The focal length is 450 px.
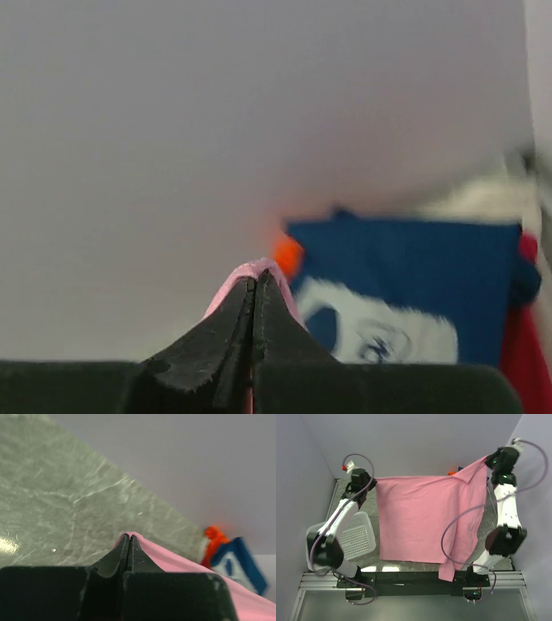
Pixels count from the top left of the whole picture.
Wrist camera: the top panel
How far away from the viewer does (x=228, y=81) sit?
0.371m

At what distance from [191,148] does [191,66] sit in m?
0.081

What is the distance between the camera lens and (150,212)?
0.459m

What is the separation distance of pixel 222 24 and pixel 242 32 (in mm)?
17

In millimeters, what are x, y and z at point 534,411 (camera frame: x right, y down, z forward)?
(216, 171, 363)

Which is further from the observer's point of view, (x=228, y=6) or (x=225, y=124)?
(x=225, y=124)

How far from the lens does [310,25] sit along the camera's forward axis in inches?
13.81

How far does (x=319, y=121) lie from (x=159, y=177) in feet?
0.525

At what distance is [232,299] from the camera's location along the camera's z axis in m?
0.118

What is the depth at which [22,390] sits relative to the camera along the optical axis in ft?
0.104

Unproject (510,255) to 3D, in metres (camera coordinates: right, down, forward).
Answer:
(0.183, 0.038, 0.348)

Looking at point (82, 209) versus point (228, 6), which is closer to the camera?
point (228, 6)

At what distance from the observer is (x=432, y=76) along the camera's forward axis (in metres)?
0.410

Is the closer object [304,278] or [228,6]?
[228,6]

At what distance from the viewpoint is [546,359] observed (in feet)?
1.275

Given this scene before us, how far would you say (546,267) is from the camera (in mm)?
471

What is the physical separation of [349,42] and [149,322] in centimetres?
44.8

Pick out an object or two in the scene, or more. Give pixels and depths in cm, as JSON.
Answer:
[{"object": "folded blue shirt", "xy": [413, 289], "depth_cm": 39.3}]
